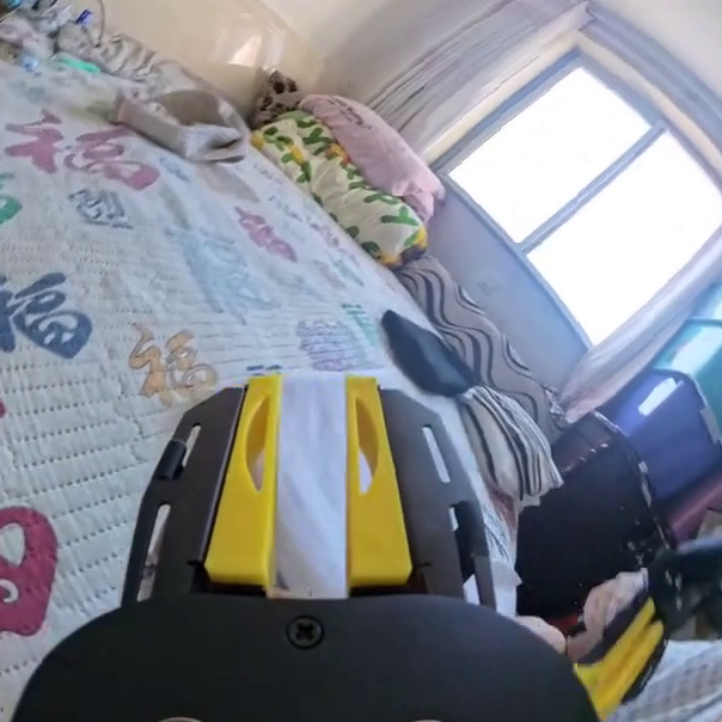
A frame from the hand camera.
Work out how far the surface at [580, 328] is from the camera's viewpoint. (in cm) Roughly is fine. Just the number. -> 163
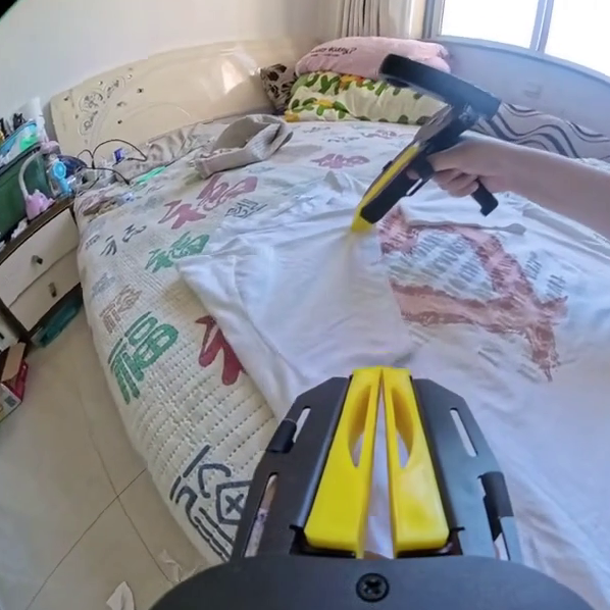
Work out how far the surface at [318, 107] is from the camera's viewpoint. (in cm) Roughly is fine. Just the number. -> 138
